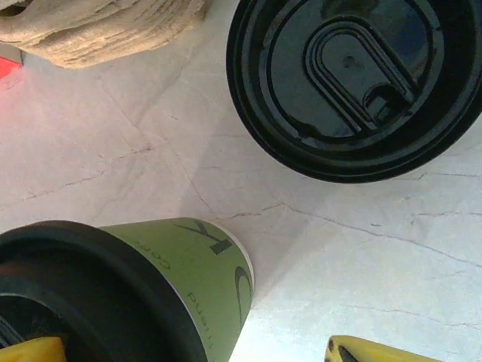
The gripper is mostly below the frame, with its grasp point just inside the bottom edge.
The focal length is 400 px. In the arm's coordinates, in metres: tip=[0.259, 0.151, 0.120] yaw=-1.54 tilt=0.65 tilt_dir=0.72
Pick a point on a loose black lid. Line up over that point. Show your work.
Loose black lid: pixel (369, 65)
Going straight down, the gripper lands at: (197, 354)
Gap right in the image: about 0.038 m
Gap up in the image: about 0.090 m
Image right, in the arm's axes = (cos(yaw), sin(yaw)) = (cos(-1.54), sin(-1.54)) = (0.031, -1.000)
Image up, in the arm's axes = (-sin(yaw), cos(yaw)) = (1.000, 0.031)
Move = gap right * image right + gap up * image up = 0.038 * (0.031, -1.000) + 0.090 * (1.000, 0.031) = (0.091, -0.035) m
Goal = tip + move = (0.259, 0.151) + (0.091, -0.035) = (0.350, 0.116) m
Length of the move = sqrt(0.091^2 + (-0.035)^2) = 0.097 m
Lined up before the move (within 0.02 m)? 0.097 >= 0.02, so no
